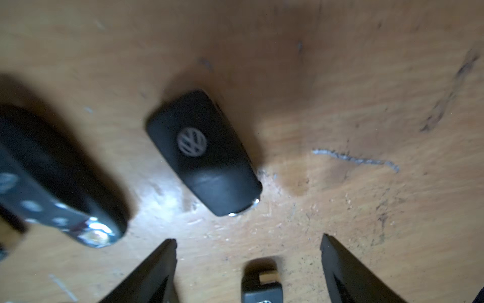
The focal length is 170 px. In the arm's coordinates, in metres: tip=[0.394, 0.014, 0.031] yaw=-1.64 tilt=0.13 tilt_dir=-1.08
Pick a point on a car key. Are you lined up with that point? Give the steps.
Car key: at (204, 152)
Spot straight below the gripper: (242, 217)
Error right in the image ≈ -0.019 m
Error up in the image ≈ 0.053 m
Image right, in the arm's axes = (cos(yaw), sin(yaw)) = (cos(-1.64), sin(-1.64)) = (-0.069, -0.998)
Image up, in the arm's axes = (-sin(yaw), cos(yaw)) = (0.998, -0.069)
Move = error right × image right + error up × image up = -0.019 × (-0.069, -0.998) + 0.053 × (0.998, -0.069) = (0.054, 0.015) m
Goal = tip + move = (0.394, 0.014) + (0.054, 0.015) = (0.448, 0.029) m
Length of the move = √(0.054² + 0.015²) = 0.056 m
Lined up (within 0.02 m)? 0.056 ≥ 0.02, so no
